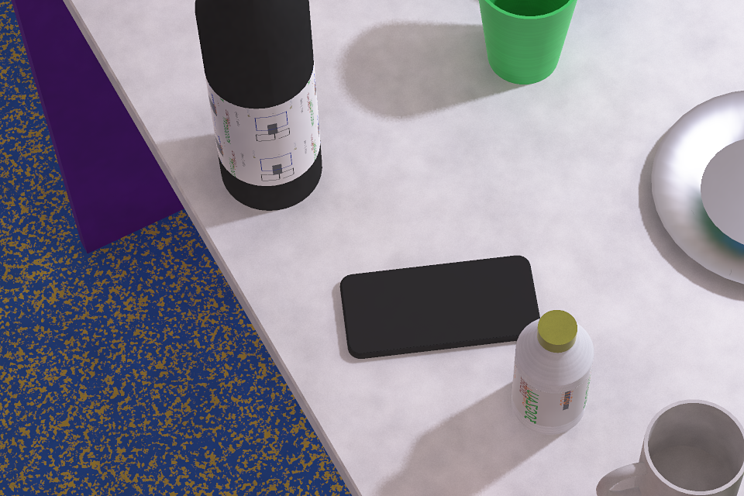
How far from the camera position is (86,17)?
1844mm

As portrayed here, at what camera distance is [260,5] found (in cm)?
151.6

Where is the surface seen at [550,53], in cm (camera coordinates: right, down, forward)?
(15.5, -16.8, 175.7)

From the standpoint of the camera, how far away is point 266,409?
2.475 m

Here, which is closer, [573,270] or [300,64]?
[300,64]

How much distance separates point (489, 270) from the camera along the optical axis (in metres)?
1.692

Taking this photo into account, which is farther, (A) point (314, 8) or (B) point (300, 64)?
(A) point (314, 8)

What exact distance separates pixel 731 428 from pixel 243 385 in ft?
3.403

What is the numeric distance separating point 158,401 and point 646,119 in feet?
3.017

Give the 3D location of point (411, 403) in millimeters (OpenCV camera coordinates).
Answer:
(32, 126, 1641)

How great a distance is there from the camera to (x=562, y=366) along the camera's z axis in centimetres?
154.1

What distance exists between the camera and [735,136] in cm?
175.7

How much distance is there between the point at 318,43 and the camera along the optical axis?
1.823 m

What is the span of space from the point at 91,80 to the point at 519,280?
2.600 ft

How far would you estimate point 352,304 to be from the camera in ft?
5.508

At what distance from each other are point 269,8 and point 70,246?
1.134 m

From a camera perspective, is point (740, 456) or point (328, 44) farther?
point (328, 44)
